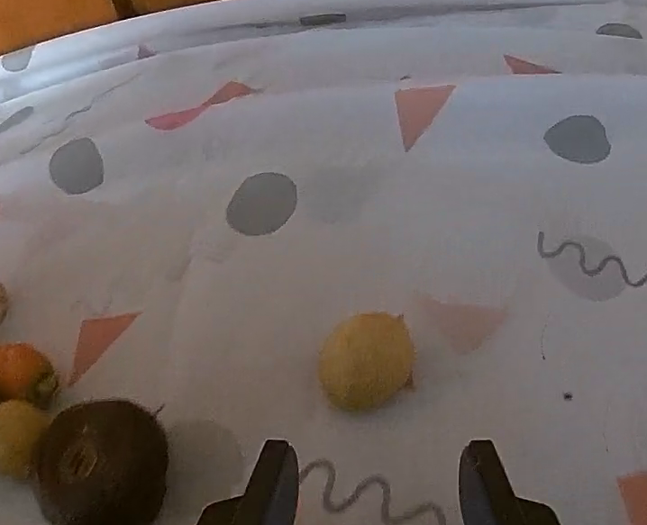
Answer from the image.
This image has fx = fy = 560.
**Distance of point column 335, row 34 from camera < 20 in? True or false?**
true

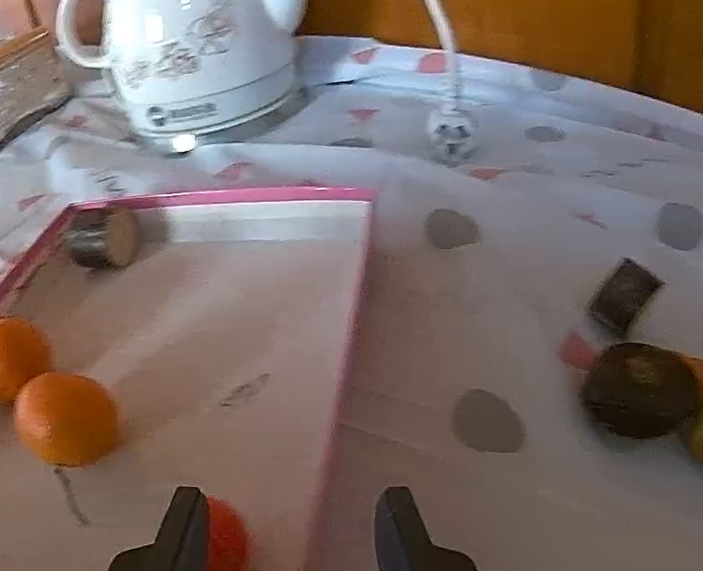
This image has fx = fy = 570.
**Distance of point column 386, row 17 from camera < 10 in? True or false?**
false

